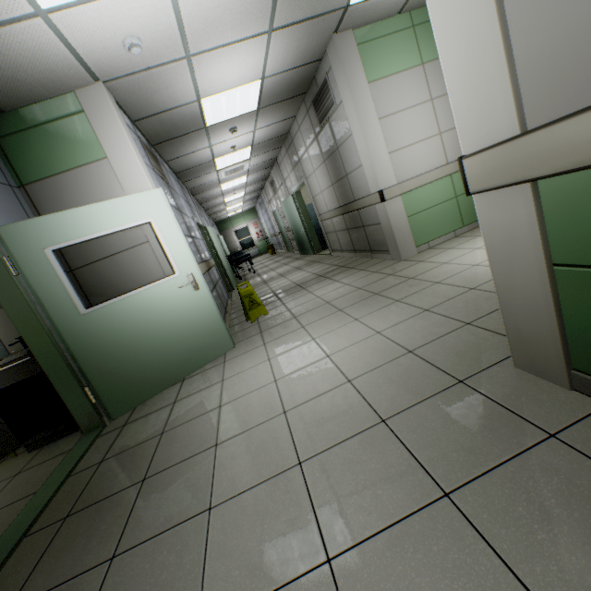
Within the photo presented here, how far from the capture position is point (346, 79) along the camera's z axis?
4.14 metres

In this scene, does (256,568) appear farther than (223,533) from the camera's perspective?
No

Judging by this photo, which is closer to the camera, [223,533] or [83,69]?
[223,533]

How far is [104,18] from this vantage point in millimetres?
2480

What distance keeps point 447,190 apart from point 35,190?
18.1 feet

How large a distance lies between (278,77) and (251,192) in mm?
9856

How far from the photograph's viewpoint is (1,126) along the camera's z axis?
3.09 meters

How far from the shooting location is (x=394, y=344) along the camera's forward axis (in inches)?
91.8

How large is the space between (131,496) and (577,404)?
2.41 metres

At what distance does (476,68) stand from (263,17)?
122 inches

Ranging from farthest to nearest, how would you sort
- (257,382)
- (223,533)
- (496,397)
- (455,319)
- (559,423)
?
(257,382) > (455,319) > (496,397) > (223,533) > (559,423)

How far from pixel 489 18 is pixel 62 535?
3.20m

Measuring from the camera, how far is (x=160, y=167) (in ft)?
16.5

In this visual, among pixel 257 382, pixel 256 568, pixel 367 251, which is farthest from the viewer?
pixel 367 251

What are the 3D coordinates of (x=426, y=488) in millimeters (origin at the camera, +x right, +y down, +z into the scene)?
(523, 771, 1183)

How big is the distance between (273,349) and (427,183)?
3538 mm

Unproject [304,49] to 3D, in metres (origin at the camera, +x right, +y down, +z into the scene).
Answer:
(0.12, -3.40, 4.08)

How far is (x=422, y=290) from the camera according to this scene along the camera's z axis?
126 inches

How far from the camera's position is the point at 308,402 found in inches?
80.4

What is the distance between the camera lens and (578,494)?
0.97 metres

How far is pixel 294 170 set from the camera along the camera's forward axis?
834 cm

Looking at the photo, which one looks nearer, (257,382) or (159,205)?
(257,382)

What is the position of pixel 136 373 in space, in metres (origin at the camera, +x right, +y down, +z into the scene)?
(-1.66, 0.81, 3.08)
